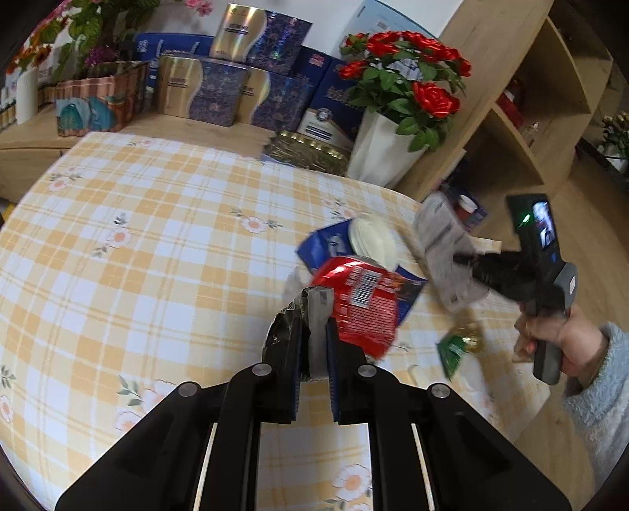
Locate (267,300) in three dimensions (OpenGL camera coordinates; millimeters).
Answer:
(-46, -39, -238)

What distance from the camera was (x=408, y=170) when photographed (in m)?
0.535

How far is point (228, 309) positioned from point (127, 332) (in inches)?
3.95

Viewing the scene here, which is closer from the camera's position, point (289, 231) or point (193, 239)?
point (193, 239)

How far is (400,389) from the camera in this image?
0.212ft

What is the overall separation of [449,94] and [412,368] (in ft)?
1.991

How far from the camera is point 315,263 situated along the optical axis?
26.6cm

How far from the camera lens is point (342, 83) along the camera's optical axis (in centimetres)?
53.1

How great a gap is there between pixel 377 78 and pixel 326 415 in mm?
528

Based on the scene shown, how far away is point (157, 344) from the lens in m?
0.162

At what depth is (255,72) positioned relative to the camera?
44.9 cm

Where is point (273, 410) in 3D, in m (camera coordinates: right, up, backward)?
(-0.012, -0.044, -0.061)

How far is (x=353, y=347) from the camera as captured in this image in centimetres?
9.1

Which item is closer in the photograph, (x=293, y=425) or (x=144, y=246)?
(x=293, y=425)

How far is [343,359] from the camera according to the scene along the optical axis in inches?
3.26

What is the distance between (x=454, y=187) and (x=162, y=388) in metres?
1.029

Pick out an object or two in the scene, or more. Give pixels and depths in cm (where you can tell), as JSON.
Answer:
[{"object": "white lid", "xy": [374, 243], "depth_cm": 32.8}, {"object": "crumpled black-and-silver wrapper", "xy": [319, 314], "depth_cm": 11.1}, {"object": "clear printed wrapper", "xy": [444, 251]}, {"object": "worktop", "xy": [138, 243], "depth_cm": 20.7}, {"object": "red can", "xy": [362, 299], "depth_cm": 22.9}, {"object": "blue box", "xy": [326, 243], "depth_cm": 27.3}]

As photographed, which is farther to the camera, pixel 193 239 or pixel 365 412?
pixel 193 239
